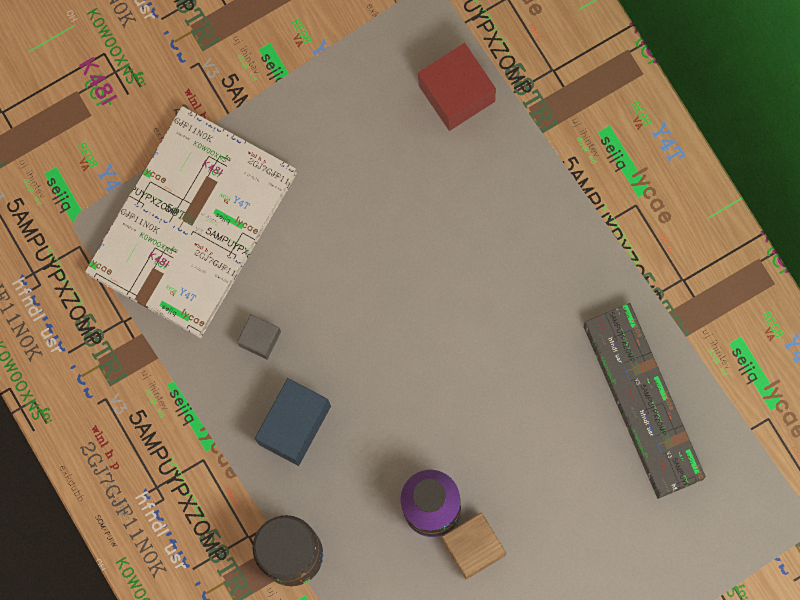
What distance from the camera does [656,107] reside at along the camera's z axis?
8.806ft

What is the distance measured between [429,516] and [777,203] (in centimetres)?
85.9

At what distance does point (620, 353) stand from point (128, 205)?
1.659ft

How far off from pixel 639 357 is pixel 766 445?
15.3cm

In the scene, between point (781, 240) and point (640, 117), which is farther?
point (781, 240)

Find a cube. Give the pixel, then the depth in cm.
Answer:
(258,336), 262.6 cm

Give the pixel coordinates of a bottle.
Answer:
(431, 503)

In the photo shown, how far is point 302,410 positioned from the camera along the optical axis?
2.587 metres

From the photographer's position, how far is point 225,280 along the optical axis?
104.19 inches

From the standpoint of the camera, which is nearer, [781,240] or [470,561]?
[470,561]

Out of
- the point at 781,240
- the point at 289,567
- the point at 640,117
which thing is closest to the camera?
the point at 289,567

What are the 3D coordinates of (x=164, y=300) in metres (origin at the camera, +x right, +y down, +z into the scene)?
(-0.231, 0.000, 2.645)

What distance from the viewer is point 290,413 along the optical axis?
8.487ft

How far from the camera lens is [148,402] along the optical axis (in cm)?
265.0

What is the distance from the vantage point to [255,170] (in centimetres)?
266.4

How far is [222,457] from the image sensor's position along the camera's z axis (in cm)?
263.9

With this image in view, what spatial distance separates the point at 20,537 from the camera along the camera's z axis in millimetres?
3557

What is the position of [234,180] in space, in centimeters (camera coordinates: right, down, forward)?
(-16.3, -11.8, 266.3)

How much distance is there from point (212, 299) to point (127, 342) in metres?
0.097
